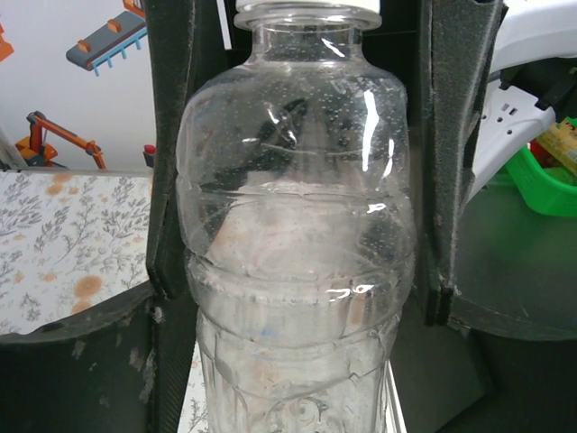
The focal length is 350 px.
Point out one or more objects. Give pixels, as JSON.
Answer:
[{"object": "clear bottle", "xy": [297, 271]}]

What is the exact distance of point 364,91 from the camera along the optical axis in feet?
0.242

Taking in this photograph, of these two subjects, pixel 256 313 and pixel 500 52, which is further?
pixel 500 52

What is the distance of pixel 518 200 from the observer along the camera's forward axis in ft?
2.364

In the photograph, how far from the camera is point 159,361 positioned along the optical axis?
0.314 feet

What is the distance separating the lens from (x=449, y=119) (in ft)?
0.263

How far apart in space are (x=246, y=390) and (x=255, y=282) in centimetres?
3.2

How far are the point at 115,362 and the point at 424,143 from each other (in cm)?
8.3

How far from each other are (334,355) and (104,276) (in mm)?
563

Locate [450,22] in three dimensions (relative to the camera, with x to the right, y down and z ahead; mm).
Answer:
(40, -47, 84)

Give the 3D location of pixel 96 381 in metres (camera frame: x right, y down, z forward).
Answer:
(-0.036, 0.031, 0.066)

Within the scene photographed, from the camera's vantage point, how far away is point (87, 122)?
711 millimetres

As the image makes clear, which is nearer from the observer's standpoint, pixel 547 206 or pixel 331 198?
pixel 331 198

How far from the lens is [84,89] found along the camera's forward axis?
659mm

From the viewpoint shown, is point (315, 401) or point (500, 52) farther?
point (500, 52)

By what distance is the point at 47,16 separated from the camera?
22.39 inches

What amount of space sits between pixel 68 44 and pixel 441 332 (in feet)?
2.419

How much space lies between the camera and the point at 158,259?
0.090m
